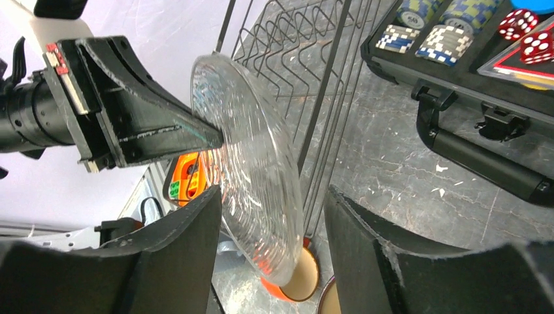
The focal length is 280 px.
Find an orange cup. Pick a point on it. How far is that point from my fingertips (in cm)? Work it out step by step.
Where the fingertips would meet: pixel (272, 189), depth ≈ 15.0 cm
Orange cup: pixel (296, 291), depth ≈ 33.0 cm
Ahead = object depth - fingertip depth = 33.0 - 15.0 = 18.0 cm
Right of the fingertips ≈ 2.7 cm
Down from the fingertips ≈ 13.9 cm
Distance = √(ahead² + right² + down²) = √(18.0² + 2.7² + 13.9²) = 22.9 cm
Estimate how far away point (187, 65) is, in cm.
67.7
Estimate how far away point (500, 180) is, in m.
0.24
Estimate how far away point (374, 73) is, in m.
0.38
